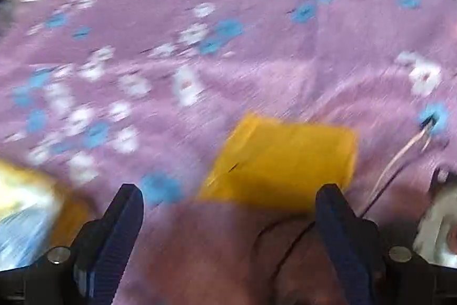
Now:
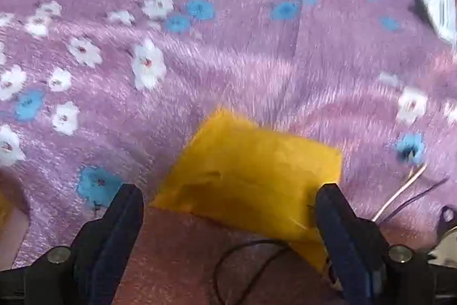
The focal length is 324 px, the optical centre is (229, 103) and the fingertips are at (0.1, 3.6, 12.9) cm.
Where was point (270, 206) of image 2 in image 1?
[296, 189]
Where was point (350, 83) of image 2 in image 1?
[362, 68]
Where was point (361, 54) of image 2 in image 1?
[380, 37]
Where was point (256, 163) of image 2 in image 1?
[280, 155]
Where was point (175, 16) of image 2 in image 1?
[208, 39]
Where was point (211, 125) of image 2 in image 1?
[241, 128]
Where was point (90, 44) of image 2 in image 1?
[139, 78]
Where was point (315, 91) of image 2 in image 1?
[329, 83]
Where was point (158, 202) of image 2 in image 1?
[201, 196]
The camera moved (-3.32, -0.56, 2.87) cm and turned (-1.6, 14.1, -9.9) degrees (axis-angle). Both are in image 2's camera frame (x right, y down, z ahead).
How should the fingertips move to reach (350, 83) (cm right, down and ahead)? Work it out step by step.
Same point in image 1: (362, 68)
Lens distortion: small
Corrected for the turn = (362, 68) rotated by (1.6, -14.1, 9.9) degrees = (281, 77)
Parallax in x = 281 - 350 = -69 px
Pixels from centre = 281 - 229 = 52 px
Depth = (focal length * move right - pixels from centre * move ahead) / parallax = (324 * (-3.32) - 52 * 2.87) / (-69) = (-1075.68 - 149.24) / (-69) = -1224.92 / (-69) = 17.8 cm
Right of the camera ≈ 7.0 cm
Down from the camera ≈ -1.2 cm
From the fingertips = (right, down, depth) - fingertips = (7.0, -1.2, 17.8) - (0.1, 3.6, 12.9) = (6.9, -4.8, 4.9) cm
Would closing now pinch that exact spot? no
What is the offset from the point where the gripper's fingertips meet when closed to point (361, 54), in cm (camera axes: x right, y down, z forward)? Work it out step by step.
Same point in image 1: (380, 37)
Lens distortion: too large to triangulate
Depth by eye ≈ 23.4 cm
Right of the camera ≈ 10.2 cm
Down from the camera ≈ -3.8 cm
From the fingertips = (right, down, depth) - fingertips = (10.2, -3.8, 23.4) - (0.1, 3.6, 12.9) = (10.1, -7.4, 10.5) cm
Would closing now pinch that exact spot? no
